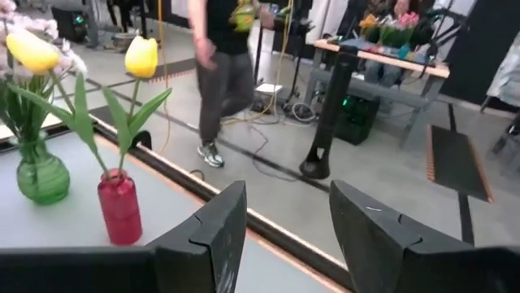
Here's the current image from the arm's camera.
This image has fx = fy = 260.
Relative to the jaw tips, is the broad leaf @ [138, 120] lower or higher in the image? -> In the image, the broad leaf @ [138, 120] appears higher than the jaw tips.
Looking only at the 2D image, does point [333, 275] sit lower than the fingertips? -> Yes.
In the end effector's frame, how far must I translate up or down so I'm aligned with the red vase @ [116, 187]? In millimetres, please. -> It's 138mm down.
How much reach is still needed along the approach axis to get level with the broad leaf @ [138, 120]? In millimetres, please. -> Approx. 248mm.
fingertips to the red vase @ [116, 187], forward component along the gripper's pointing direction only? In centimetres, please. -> About 24.8cm, forward only.
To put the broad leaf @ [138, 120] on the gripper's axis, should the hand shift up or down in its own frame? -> Move down.
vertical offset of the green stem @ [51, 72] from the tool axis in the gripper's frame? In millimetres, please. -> Move 30mm up.
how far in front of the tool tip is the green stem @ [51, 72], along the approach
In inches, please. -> 8.7in forward.
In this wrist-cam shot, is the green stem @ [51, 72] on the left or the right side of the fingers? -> Left, that's it.
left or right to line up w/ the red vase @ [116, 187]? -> It's left for the red vase @ [116, 187].
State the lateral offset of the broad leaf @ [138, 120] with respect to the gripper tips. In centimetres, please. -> Best guess: 18.0cm to the left.
